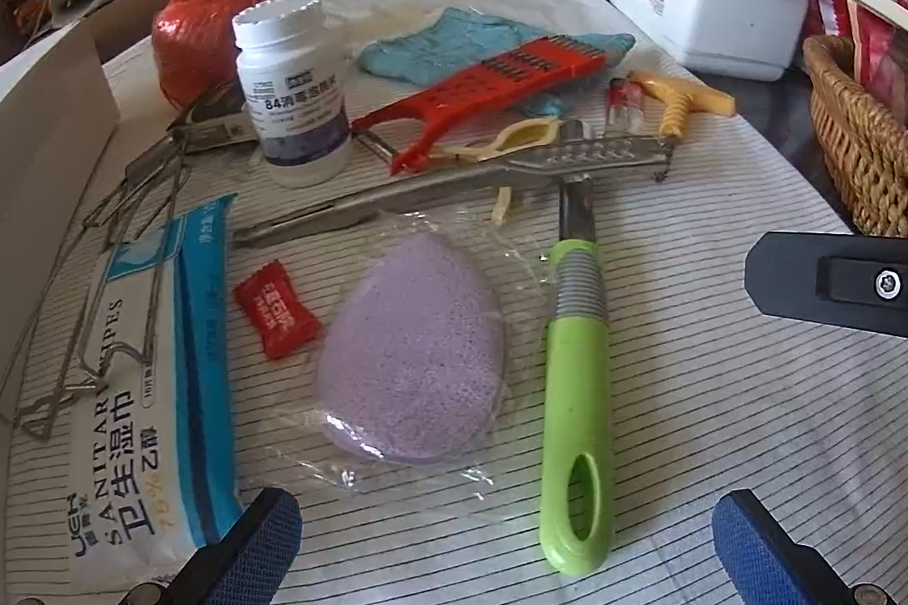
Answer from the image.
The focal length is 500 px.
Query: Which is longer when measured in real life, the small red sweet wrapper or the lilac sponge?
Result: The lilac sponge.
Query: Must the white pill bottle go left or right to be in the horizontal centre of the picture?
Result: Right.
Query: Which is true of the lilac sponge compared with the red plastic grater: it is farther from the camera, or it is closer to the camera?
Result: Closer.
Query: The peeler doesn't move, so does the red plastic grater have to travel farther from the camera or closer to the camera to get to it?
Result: Closer.
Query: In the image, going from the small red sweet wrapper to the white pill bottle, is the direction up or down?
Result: Up.
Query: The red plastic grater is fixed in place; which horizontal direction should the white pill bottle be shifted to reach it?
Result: Right.
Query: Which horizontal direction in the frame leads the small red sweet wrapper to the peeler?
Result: Right.
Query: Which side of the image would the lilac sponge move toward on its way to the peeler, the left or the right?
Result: Right.
